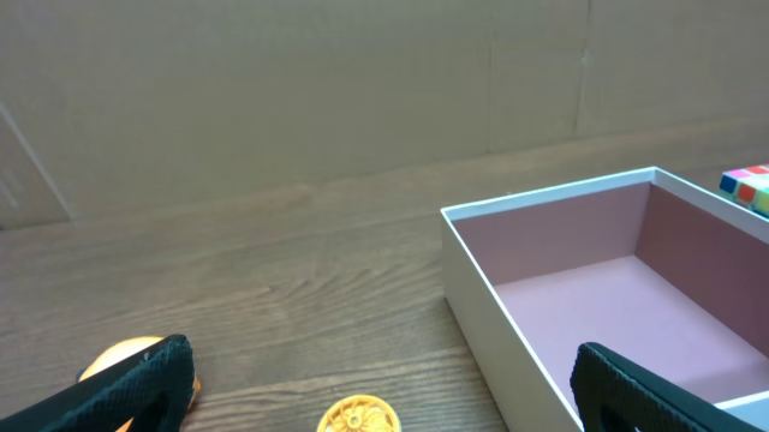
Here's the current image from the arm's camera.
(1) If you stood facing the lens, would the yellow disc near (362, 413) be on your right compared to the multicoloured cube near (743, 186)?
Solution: yes
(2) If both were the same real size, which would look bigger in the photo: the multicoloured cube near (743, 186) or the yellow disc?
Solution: the yellow disc
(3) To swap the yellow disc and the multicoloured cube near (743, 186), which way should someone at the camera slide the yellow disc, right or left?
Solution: right
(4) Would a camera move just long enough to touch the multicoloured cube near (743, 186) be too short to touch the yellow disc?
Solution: no
